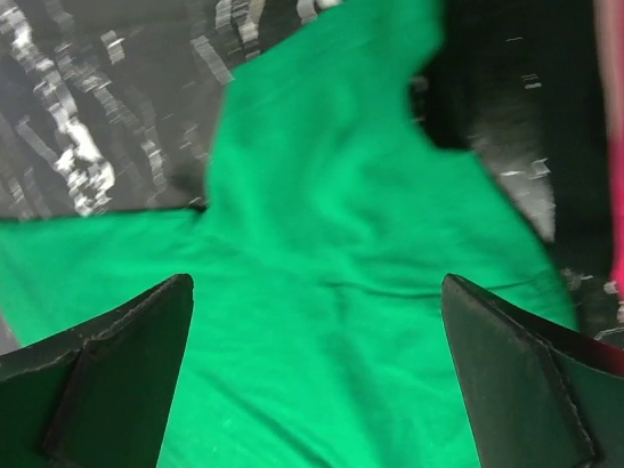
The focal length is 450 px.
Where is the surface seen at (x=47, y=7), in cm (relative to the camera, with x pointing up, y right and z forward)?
(13.7, -16.0, 26.7)

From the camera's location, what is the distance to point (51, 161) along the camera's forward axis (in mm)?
341

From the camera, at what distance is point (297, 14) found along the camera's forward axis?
200mm

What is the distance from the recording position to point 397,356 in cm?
26.8

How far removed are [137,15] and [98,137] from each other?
96mm

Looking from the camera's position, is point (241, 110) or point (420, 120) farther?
point (241, 110)

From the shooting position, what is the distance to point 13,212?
40.7 centimetres

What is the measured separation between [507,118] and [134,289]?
31.2 cm

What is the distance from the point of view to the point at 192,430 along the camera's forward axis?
449 millimetres

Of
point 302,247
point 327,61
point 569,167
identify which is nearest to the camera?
point 569,167

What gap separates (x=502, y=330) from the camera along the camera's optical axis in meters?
0.100

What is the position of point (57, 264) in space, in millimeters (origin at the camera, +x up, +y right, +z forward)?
(-28, -234, 412)

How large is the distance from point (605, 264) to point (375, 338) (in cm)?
12.9

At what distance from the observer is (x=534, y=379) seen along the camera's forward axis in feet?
0.280

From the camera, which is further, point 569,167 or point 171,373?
point 569,167

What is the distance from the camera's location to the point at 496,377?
10.4 centimetres

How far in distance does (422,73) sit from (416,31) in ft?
0.070

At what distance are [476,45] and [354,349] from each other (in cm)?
18.7

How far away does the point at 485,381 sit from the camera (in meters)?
0.111

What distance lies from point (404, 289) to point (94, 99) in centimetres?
22.8

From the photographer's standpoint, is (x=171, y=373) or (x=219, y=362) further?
(x=219, y=362)

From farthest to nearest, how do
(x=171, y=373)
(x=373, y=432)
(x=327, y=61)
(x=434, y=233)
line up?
1. (x=373, y=432)
2. (x=434, y=233)
3. (x=327, y=61)
4. (x=171, y=373)

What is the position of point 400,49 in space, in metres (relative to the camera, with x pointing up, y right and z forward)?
(0.073, 0.035, 0.175)
